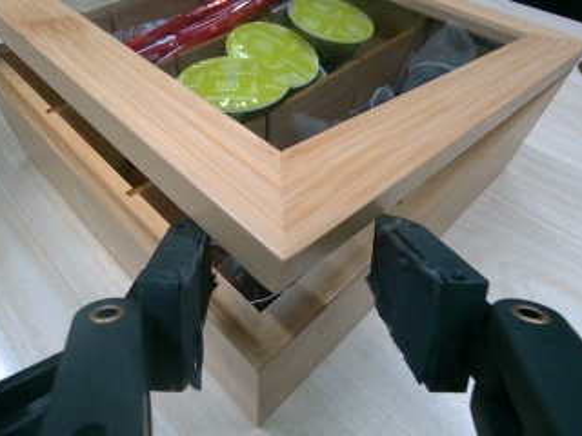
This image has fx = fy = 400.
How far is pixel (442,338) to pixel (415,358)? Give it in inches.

0.4 inches

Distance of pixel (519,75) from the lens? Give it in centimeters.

17.4 centimeters

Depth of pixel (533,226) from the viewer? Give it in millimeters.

247 millimeters

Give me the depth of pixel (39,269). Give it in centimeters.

19.9 centimeters

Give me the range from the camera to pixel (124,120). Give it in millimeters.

95 millimeters

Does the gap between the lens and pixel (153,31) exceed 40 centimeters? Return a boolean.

false

